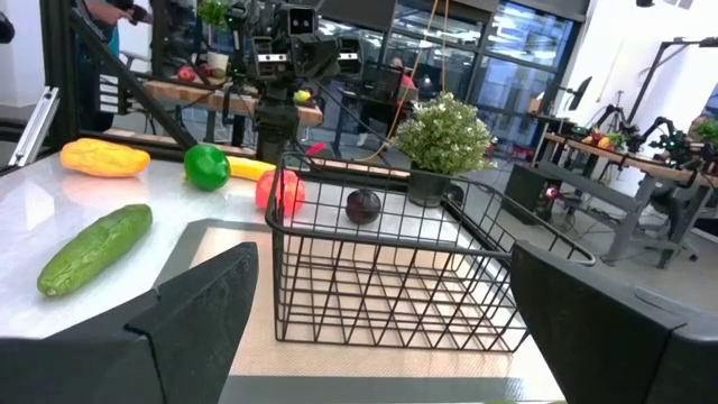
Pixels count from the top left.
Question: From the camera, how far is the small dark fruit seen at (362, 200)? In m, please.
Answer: ~0.572 meters.

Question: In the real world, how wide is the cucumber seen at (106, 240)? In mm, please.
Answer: ~41 millimeters.

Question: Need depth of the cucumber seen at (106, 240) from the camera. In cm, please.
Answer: ~35.5 centimeters.

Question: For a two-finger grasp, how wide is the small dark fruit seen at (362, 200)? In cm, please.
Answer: ~5.5 centimeters.

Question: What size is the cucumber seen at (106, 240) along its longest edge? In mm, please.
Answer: ~142 millimeters.

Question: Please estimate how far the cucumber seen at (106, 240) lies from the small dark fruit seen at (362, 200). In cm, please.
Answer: ~33.8 centimeters.

